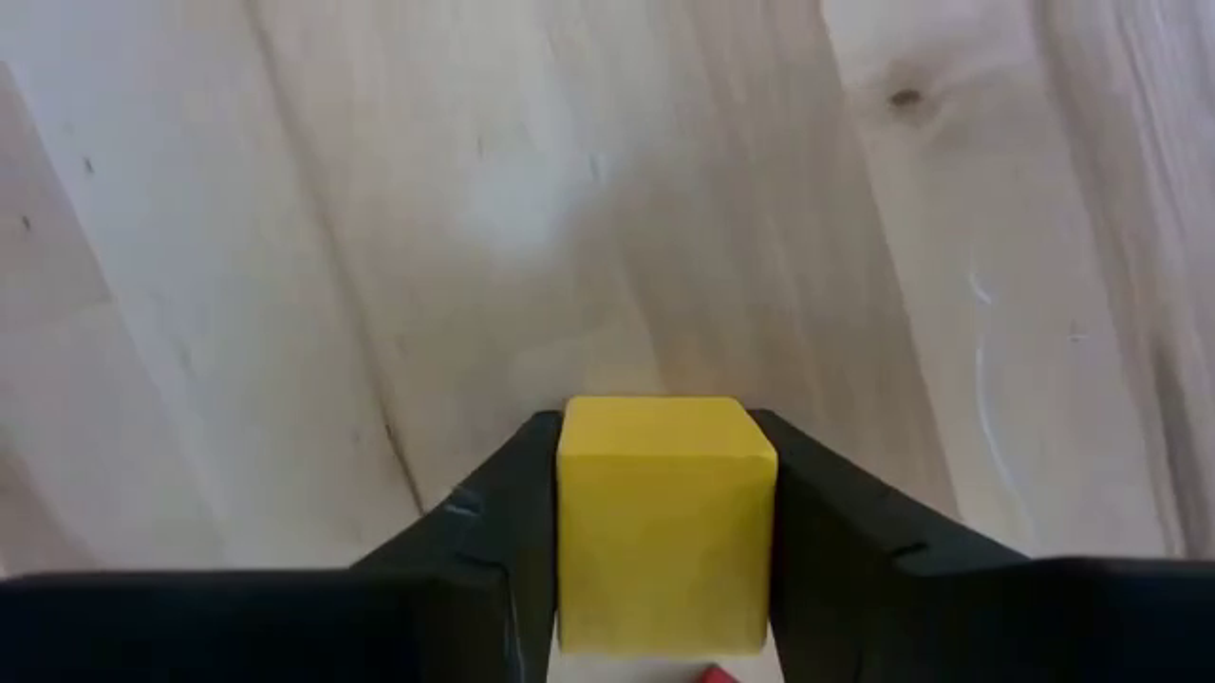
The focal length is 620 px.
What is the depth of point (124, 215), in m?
0.108
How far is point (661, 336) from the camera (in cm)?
10.7
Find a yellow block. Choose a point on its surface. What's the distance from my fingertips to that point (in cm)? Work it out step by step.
Where the fingertips would meet: pixel (664, 443), depth ≈ 10.9 cm
Yellow block: pixel (665, 458), depth ≈ 8.2 cm
Ahead = object depth - fingertip depth = 8.2 - 10.9 = -2.7 cm
Right of the fingertips ≈ -0.2 cm
Down from the fingertips ≈ -0.3 cm
Distance = √(ahead² + right² + down²) = √((-2.7)² + (-0.2)² + (-0.3)²) = 2.7 cm
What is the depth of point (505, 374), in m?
0.109
